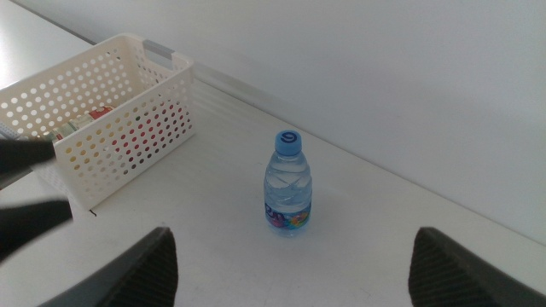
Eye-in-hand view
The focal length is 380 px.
**Question:** In the real world, how wide is the round blue cap seen at column 288, row 137? Reply in plain English.
**Answer:** Close to 0.031 metres.

**Question:** I'm about to grab the bottle seen at column 287, row 180. How wide is it? Reply in plain English.
**Answer:** Approximately 0.061 metres.

